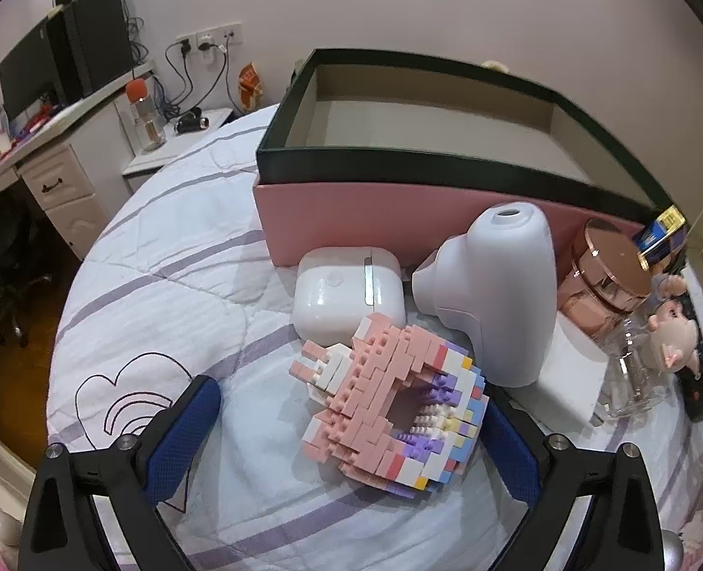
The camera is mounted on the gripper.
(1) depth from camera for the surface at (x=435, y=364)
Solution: I'd estimate 8.5 cm.
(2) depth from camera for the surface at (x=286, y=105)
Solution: I'd estimate 13.3 cm.
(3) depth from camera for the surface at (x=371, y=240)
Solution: I'd estimate 12.7 cm.
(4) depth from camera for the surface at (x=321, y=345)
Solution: I'd estimate 11.2 cm.
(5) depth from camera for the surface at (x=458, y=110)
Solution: I'd estimate 26.4 cm.
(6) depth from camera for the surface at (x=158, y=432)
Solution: I'd estimate 6.6 cm.
